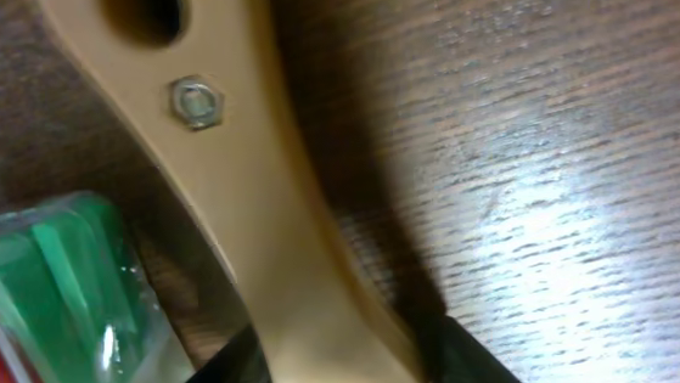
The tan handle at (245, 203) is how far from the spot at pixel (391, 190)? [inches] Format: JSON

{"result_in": 1.2}

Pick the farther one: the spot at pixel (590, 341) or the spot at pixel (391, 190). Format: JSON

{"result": "spot at pixel (590, 341)"}

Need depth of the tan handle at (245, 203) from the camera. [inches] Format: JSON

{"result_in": 2.6}

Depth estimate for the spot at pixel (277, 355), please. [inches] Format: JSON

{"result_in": 3.0}

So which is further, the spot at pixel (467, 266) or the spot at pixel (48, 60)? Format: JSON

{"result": "spot at pixel (467, 266)"}

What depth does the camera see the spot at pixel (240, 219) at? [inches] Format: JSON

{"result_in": 2.6}

